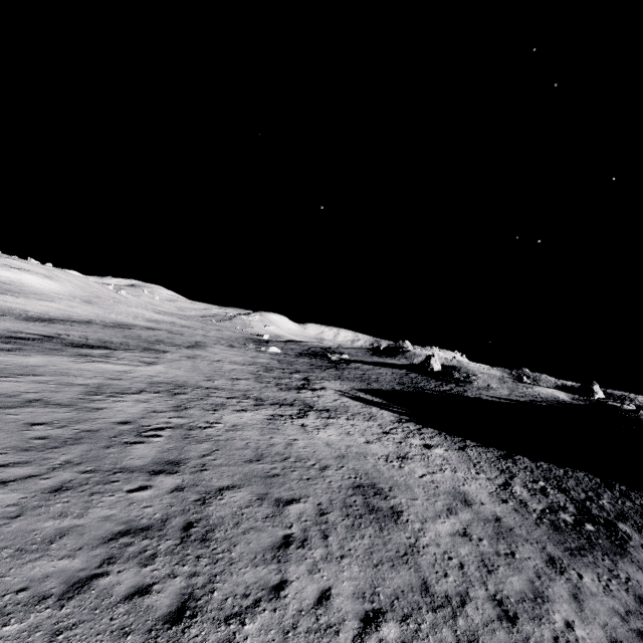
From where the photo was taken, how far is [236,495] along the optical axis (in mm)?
11266

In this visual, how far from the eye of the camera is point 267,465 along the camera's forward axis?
1425cm

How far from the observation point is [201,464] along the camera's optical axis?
12.9m

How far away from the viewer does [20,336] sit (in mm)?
29406

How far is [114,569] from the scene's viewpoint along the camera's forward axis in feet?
23.5

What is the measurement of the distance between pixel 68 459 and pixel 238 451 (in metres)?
6.38

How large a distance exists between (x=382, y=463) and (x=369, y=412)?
1270 cm

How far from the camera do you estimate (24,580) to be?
6.45 meters

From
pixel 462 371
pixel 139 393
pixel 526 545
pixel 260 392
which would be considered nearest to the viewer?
pixel 526 545

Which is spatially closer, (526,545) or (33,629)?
(33,629)

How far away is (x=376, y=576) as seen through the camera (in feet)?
29.1

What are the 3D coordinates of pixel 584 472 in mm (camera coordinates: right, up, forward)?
(17799, -10244, 21781)

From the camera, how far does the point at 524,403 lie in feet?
145

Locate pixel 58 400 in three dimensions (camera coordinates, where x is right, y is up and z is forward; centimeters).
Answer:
(-1325, -398, 1622)

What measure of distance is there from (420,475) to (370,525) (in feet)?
23.2

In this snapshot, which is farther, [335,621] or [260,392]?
[260,392]

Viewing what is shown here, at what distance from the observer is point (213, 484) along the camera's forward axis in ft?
38.2

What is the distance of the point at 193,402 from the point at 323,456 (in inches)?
383

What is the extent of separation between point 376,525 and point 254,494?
14.7 ft

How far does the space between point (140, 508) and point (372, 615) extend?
6898mm

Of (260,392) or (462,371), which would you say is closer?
(260,392)

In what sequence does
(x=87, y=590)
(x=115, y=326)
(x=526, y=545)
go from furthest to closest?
1. (x=115, y=326)
2. (x=526, y=545)
3. (x=87, y=590)

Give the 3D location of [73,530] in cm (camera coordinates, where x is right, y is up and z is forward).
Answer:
(-616, -521, 800)
